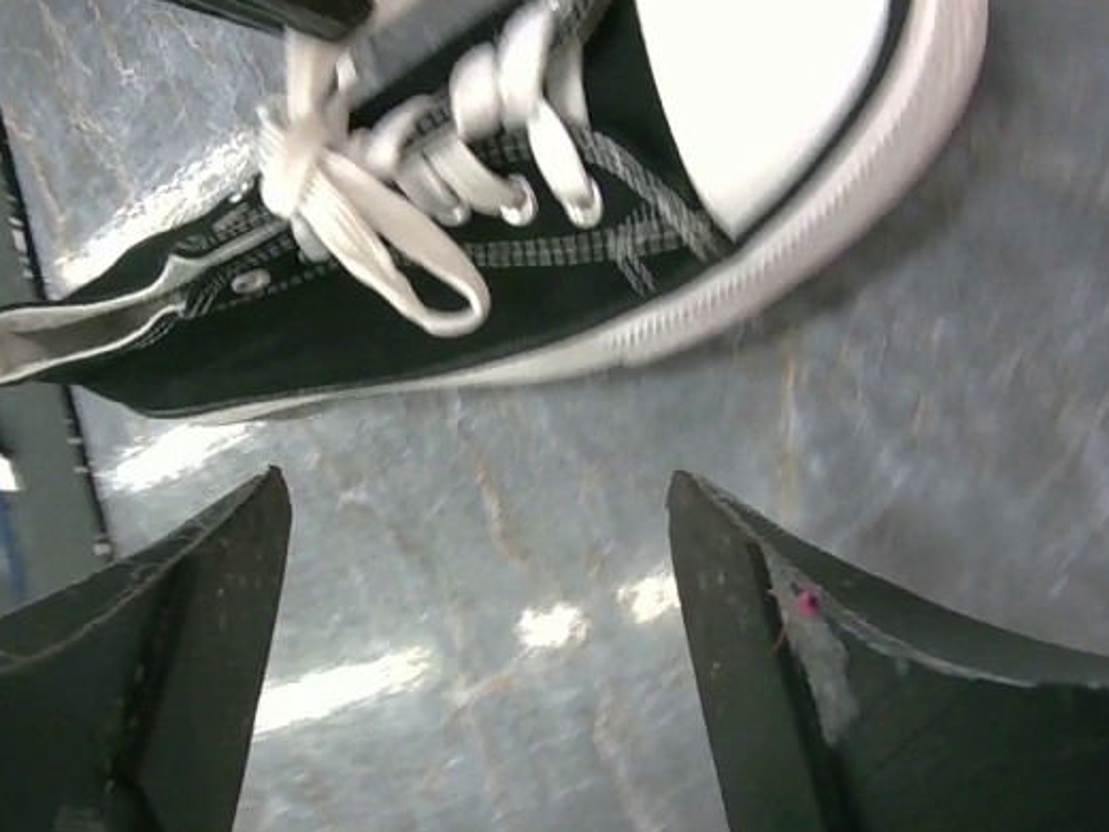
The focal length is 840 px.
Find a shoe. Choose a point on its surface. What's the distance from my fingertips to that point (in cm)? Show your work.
Where the fingertips would meet: pixel (477, 503), depth ≈ 14.9 cm
Shoe: pixel (673, 128), depth ≈ 16.3 cm
Ahead = object depth - fingertip depth = 16.3 - 14.9 = 1.4 cm
Right of the fingertips ≈ 3.8 cm
Down from the fingertips ≈ -7.1 cm
Straight-line distance = √(ahead² + right² + down²) = √(1.4² + 3.8² + (-7.1)²) = 8.2 cm
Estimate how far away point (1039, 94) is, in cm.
16.6
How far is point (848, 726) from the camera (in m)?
0.08
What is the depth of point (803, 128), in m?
0.15
